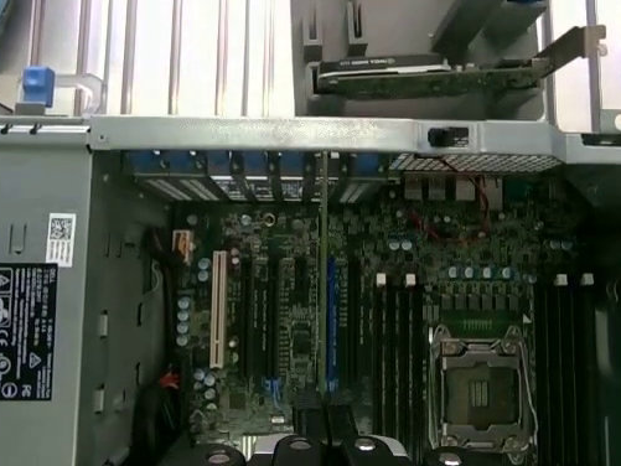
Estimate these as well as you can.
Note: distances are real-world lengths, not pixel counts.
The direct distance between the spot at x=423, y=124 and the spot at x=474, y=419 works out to 24.3 cm.
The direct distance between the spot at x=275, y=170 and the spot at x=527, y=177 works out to 20.8 cm.
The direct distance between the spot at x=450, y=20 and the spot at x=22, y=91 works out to 29.2 cm.
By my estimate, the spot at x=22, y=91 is 24.0 cm from the camera.
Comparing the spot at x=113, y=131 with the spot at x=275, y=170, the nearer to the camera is the spot at x=113, y=131.
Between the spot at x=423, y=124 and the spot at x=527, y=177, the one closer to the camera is the spot at x=423, y=124.
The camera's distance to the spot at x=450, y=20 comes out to 36.2 cm.
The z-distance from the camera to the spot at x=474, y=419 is 36.9 cm.
